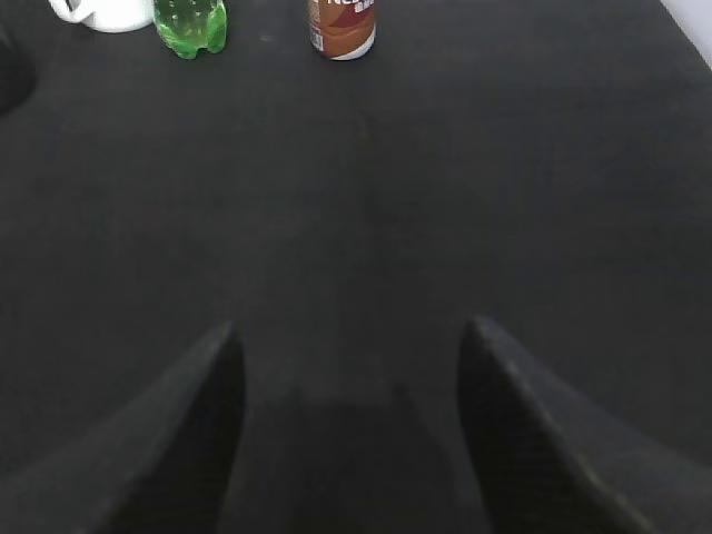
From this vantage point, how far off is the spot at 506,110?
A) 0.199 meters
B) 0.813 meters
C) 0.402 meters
C
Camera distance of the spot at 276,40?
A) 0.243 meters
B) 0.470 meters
B
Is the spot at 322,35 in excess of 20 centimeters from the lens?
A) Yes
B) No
A
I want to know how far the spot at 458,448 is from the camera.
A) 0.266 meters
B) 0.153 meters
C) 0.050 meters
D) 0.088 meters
A
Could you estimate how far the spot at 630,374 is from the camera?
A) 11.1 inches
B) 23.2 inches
A
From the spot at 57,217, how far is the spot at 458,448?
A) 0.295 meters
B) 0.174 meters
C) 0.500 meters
A
